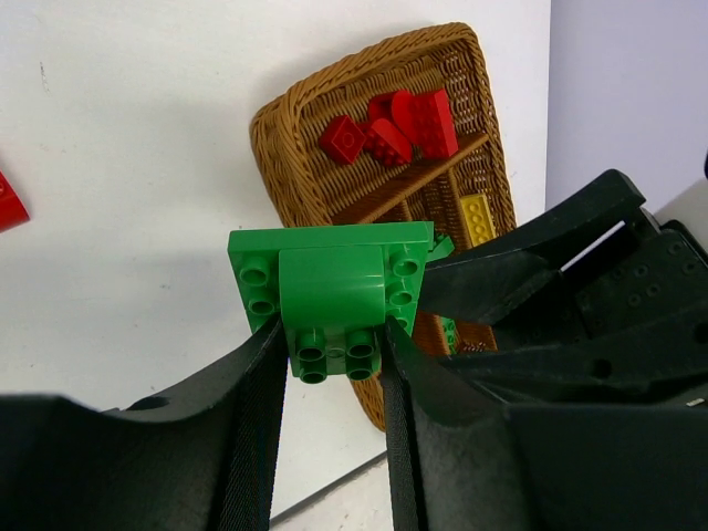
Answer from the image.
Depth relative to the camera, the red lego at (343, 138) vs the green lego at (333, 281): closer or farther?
Farther.
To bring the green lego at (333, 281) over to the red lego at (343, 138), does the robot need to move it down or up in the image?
Up.
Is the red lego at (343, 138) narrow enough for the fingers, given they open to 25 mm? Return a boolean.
False
